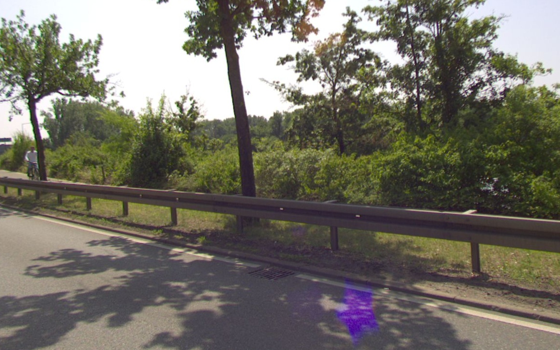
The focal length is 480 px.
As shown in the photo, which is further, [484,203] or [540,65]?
[540,65]

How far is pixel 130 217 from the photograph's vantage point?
34.7 feet

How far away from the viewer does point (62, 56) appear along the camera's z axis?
1587 centimetres

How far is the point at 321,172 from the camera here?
12020mm

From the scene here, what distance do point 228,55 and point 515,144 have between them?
219 inches

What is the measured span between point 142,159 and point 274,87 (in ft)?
20.0

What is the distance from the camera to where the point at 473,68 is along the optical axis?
36.1 ft

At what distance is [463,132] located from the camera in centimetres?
983

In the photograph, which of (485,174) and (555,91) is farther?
(555,91)

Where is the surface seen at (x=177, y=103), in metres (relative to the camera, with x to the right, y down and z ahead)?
(-5.10, -3.51, 23.93)

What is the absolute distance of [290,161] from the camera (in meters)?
12.7

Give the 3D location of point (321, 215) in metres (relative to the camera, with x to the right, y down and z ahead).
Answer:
(0.57, 0.52, 6.50)

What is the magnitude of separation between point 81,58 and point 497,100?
12.6 meters

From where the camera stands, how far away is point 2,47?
15688mm

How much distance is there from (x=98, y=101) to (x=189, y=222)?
9009mm

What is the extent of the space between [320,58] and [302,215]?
12.7 m

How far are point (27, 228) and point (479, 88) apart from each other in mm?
10959

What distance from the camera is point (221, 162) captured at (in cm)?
1744

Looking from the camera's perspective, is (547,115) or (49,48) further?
(49,48)

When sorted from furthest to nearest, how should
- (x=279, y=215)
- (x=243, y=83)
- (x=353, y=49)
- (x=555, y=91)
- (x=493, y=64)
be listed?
(x=353, y=49) > (x=493, y=64) > (x=555, y=91) > (x=243, y=83) > (x=279, y=215)

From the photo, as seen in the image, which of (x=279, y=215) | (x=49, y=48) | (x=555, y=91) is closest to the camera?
(x=279, y=215)

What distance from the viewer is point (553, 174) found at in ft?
28.1

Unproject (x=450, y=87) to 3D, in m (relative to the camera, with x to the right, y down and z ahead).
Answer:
(4.16, -2.07, 11.62)
